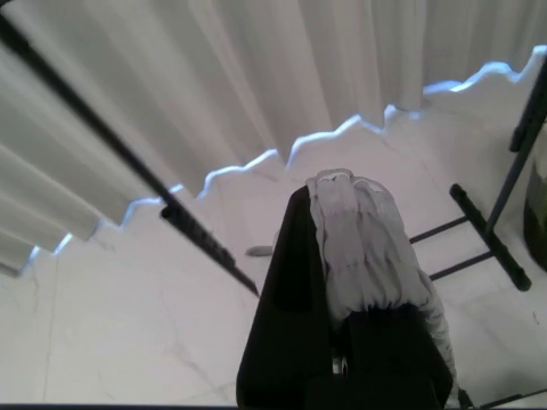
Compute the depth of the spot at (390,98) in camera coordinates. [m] 1.44 m.
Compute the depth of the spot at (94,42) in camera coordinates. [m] 1.05 m.
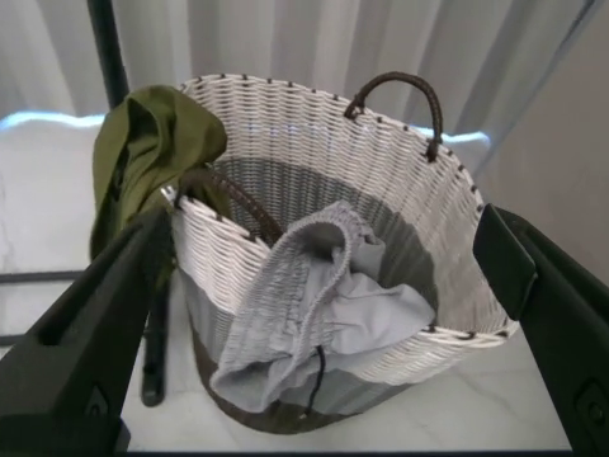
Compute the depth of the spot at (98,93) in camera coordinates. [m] 1.15 m.
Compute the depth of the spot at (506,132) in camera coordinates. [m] 1.15 m.
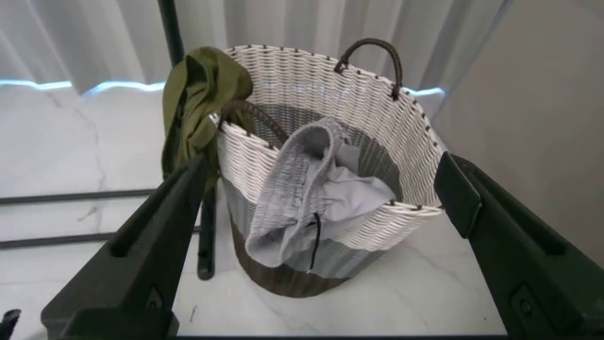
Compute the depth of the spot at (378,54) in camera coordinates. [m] 1.21 m.
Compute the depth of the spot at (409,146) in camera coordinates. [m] 0.56 m.
